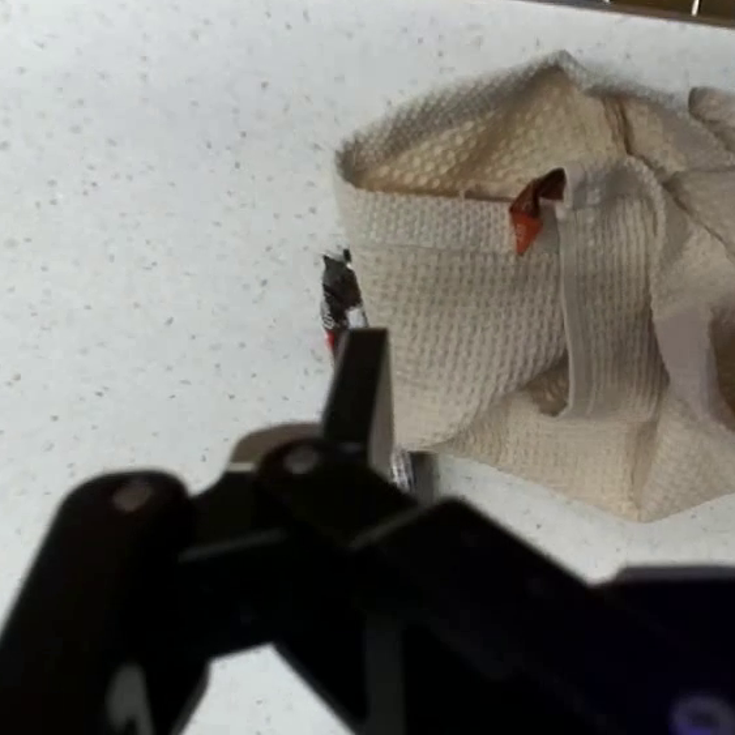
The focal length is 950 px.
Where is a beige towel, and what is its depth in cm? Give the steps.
Position in the image: (648, 364)
Edge pixels: (696, 505), (701, 90)
Apparent size = √((701 − 696)² + (505 − 90)²) = 415 px
True size ≈ 16.1 cm
Depth = focal length × true size / apparent size = 950 × 16.1 / 415 = 36.9 cm
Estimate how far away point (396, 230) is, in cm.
32.8
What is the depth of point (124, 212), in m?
0.347
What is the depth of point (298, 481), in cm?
10.7
